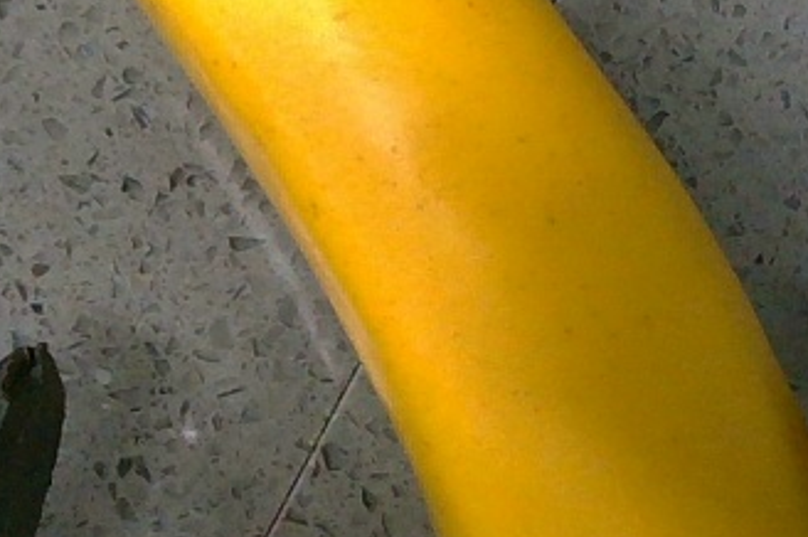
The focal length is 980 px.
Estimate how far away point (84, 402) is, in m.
0.112
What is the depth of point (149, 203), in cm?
11.8
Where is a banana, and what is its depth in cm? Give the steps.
Pixel: (471, 235)
Endpoints: (314, 268), (632, 116)
Apparent size = √((632 − 314)² + (268 − 116)²) = 352 px
True size ≈ 3.2 cm
Distance = focal length × true size ÷ apparent size = 980 × 3.2 ÷ 352 = 8.9 cm
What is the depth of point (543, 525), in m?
0.078
